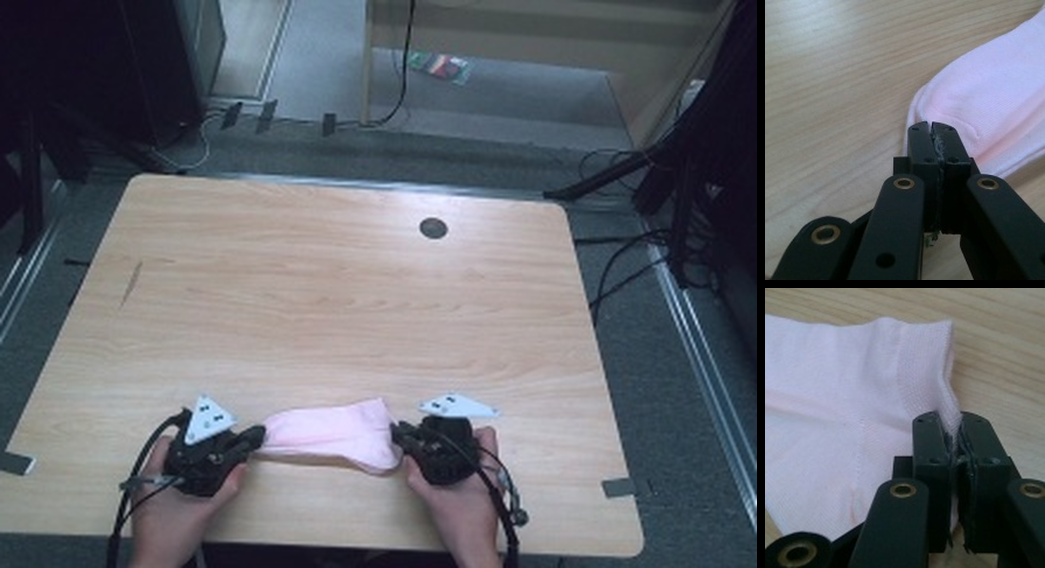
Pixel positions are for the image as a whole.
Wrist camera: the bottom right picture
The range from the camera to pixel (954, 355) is 13.4 cm.
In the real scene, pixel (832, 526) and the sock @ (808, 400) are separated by 5.4 cm, point to point.
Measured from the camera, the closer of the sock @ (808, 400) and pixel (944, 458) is pixel (944, 458).
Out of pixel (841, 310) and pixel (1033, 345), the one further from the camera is pixel (841, 310).
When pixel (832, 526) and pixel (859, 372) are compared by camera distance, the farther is pixel (859, 372).
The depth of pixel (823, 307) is 17.3 cm.
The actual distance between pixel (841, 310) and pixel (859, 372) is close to 5.9 cm.
